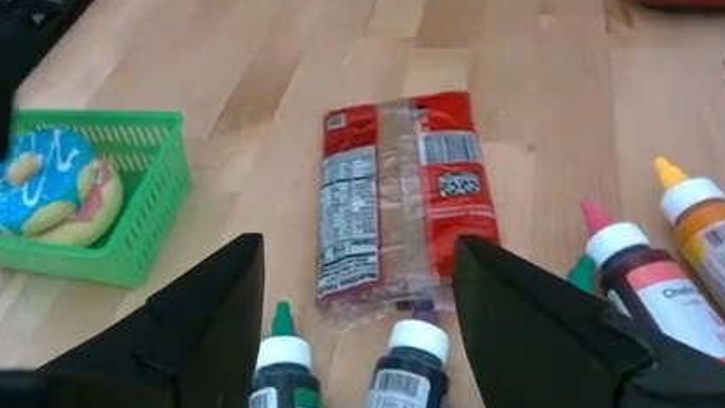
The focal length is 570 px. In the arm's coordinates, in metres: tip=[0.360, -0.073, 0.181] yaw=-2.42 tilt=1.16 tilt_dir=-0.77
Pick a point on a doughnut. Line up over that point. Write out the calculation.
Doughnut: at (48, 182)
Going straight down, the gripper lands: below the image
Gap right in the image ≈ -0.199 m
Gap up in the image ≈ 0.179 m
Image right, in the arm's axes = (cos(yaw), sin(yaw)) = (cos(-2.42), sin(-2.42)) = (-0.751, -0.661)
Image up, in the arm's axes = (-sin(yaw), cos(yaw)) = (0.661, -0.751)
Move = gap right * image right + gap up * image up = -0.199 * (-0.751, -0.661) + 0.179 * (0.661, -0.751) = (0.268, -0.003) m
Goal = tip + move = (0.360, -0.073) + (0.268, -0.003) = (0.628, -0.076) m
Length of the move = sqrt(0.268^2 + (-0.003)^2) = 0.268 m
Lined up before the move (within 0.02 m)? 0.268 >= 0.02, so no
